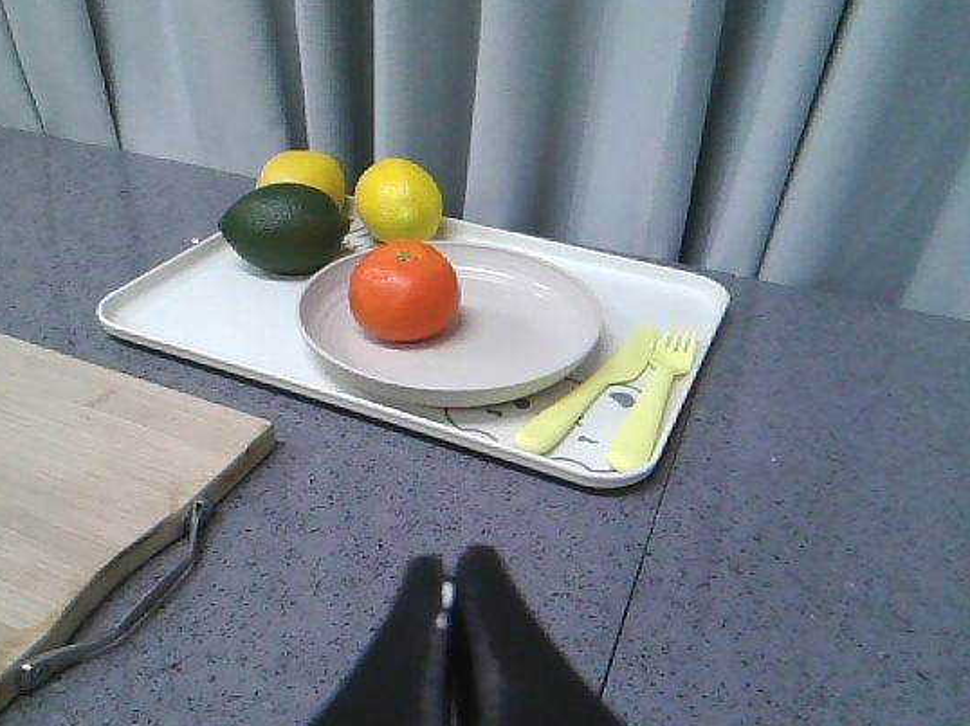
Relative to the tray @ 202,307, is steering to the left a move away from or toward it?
toward
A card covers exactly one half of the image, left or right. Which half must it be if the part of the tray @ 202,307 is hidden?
left
